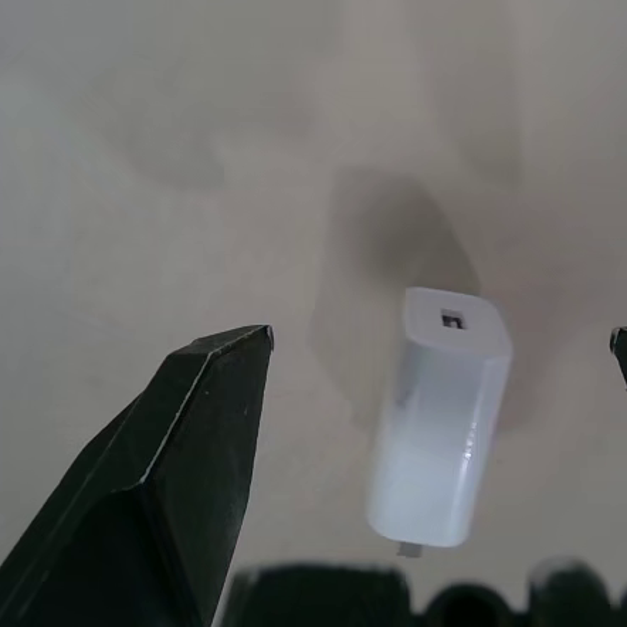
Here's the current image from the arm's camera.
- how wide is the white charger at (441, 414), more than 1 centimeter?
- yes
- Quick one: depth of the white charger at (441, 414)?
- 11.7 centimeters
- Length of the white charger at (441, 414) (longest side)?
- 5.8 centimeters
